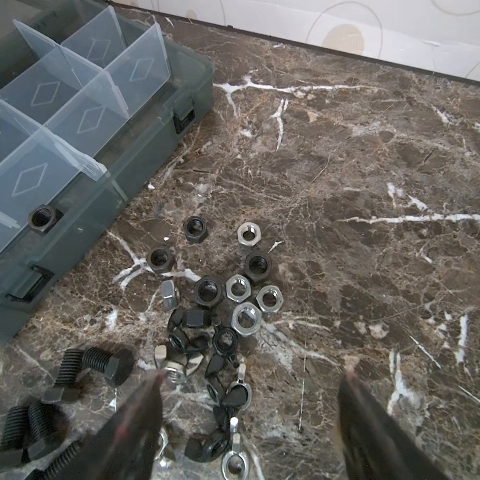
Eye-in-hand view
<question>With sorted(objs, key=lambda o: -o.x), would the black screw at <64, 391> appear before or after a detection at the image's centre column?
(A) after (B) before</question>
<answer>A</answer>
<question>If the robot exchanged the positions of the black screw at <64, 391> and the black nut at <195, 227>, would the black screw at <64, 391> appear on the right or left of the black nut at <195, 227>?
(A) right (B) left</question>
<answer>A</answer>
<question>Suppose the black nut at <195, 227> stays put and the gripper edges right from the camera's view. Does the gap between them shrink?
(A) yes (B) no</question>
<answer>B</answer>
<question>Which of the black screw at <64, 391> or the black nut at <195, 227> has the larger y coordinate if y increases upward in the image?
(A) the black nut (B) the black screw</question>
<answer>A</answer>
